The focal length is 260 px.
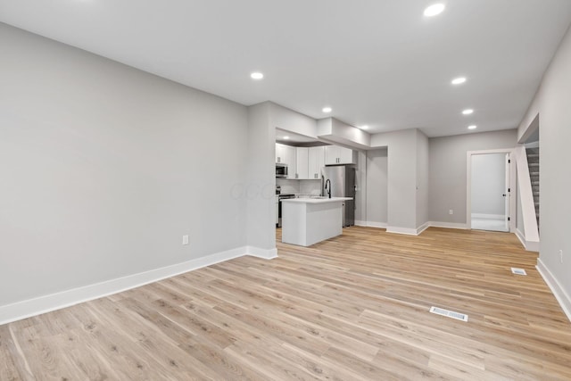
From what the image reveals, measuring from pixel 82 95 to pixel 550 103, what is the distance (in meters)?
5.14

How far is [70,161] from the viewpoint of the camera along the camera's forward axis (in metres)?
2.65

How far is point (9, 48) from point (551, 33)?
4.94 metres

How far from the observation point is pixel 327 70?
3.22 metres

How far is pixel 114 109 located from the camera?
296cm

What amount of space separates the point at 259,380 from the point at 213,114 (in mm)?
3522

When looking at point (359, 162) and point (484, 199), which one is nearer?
point (359, 162)

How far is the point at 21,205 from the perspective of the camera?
7.80ft

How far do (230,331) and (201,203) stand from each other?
7.03 feet

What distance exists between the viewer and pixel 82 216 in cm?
272

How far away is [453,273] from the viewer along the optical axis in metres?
3.58

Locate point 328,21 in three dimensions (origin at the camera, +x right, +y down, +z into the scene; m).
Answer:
(0.37, -1.46, 2.28)

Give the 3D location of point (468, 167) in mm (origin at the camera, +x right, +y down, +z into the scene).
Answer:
(4964, -628, 7121)

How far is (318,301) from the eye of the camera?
2.72m

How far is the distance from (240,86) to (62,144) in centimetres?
218

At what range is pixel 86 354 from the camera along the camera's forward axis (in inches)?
73.3

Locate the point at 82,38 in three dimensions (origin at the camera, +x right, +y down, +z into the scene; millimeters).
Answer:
(-1964, -1467, 2545)

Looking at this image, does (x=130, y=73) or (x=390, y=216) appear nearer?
(x=130, y=73)

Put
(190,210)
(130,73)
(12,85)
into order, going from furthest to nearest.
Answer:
1. (190,210)
2. (130,73)
3. (12,85)

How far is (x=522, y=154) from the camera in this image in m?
6.03

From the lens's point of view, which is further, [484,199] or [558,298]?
[484,199]

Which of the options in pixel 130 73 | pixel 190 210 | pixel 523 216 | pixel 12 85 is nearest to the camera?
pixel 12 85

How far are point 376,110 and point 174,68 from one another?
353 centimetres
